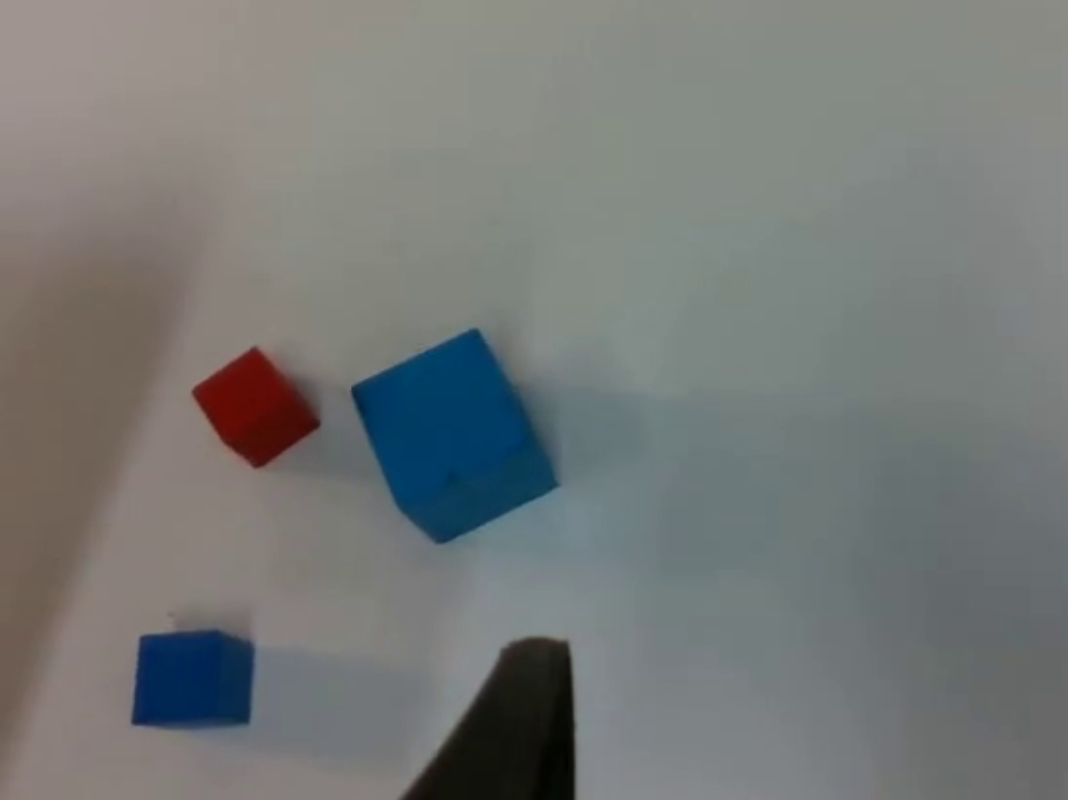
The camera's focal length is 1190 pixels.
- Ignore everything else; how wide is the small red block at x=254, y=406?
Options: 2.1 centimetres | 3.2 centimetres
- 3.2 centimetres
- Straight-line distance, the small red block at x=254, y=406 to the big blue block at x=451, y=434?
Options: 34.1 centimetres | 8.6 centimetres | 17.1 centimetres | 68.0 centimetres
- 8.6 centimetres
